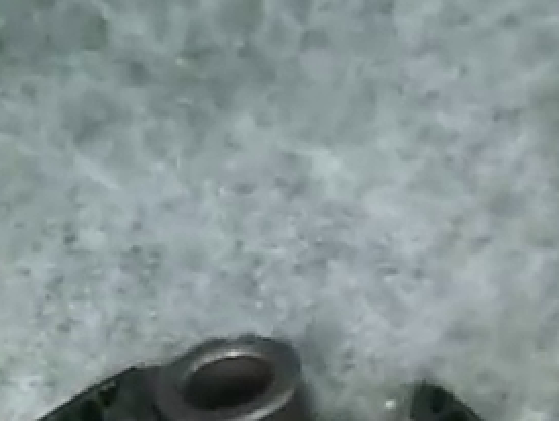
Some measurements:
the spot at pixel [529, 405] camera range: 13 cm
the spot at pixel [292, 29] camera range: 11 cm
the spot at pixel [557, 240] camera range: 12 cm
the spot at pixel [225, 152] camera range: 11 cm
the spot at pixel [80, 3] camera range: 10 cm
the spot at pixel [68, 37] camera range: 11 cm
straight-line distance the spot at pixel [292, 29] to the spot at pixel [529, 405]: 6 cm
